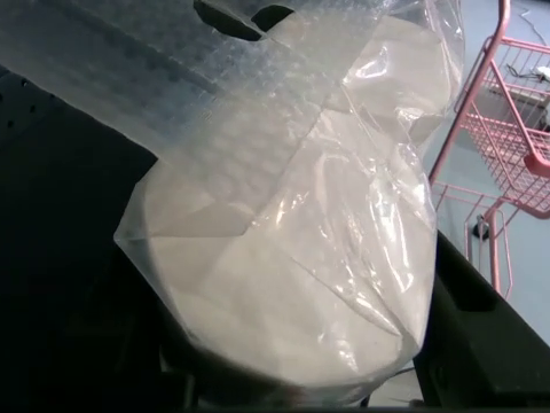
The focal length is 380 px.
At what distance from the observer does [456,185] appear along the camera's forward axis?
180.3cm

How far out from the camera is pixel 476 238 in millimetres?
1583

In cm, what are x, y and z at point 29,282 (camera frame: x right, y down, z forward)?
(-16.0, 5.0, 23.3)

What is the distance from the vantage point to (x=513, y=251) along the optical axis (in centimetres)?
151.9

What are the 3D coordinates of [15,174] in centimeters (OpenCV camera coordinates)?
(-20.2, -2.5, 28.0)

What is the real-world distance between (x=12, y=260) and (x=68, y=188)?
69 mm

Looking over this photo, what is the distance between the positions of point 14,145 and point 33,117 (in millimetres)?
32

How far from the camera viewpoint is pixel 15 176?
0.915 feet

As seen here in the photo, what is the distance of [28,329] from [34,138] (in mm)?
170

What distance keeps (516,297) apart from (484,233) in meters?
0.280

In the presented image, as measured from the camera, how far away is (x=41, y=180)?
11.14 inches

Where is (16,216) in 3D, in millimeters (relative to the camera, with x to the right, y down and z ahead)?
(-186, 7, 259)

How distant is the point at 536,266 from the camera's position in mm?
1501

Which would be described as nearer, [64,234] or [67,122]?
[64,234]

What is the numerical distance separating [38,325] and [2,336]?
1.9 cm

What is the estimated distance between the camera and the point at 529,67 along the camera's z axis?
8.214 feet

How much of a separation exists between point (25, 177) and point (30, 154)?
0.025 m

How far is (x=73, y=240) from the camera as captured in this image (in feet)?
0.852

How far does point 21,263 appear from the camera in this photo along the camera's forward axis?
0.240m
